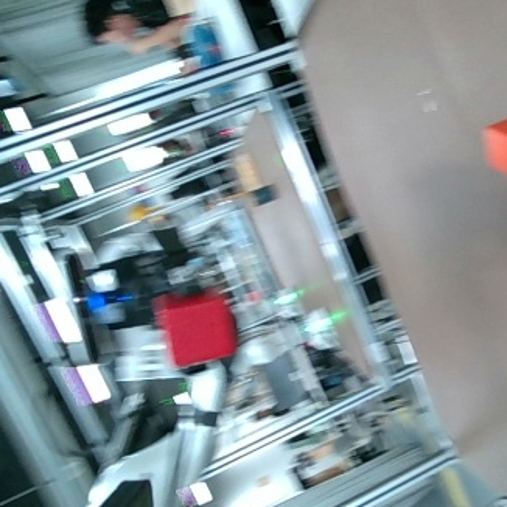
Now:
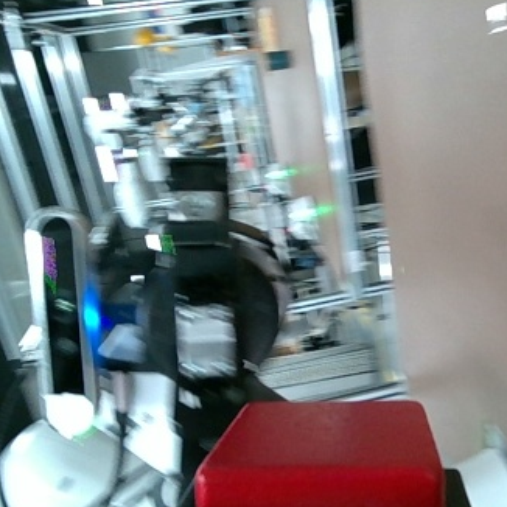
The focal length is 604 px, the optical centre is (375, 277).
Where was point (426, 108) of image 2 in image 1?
[398, 189]
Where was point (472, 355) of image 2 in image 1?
[498, 390]
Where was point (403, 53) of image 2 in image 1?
[367, 152]
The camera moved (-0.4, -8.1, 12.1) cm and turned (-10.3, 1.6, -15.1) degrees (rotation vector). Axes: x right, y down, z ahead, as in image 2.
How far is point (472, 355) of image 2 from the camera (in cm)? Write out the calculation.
In image 1: (498, 390)
Lens distortion: small
Without the rotation = (498, 390) rotated by (10.3, -1.6, 15.1) degrees = (460, 306)
Shift in y = 306 − 355 = -49 px
Pixels from centre = 306 − 277 = 29 px
Depth = (focal length × move down − pixels from centre × move ahead) ÷ shift = (604 × (-8.1) − 29 × 12.1) ÷ (-49) = (-4892.4 − 350.9) ÷ (-49) = -5243.3 ÷ (-49) = 107.0 cm
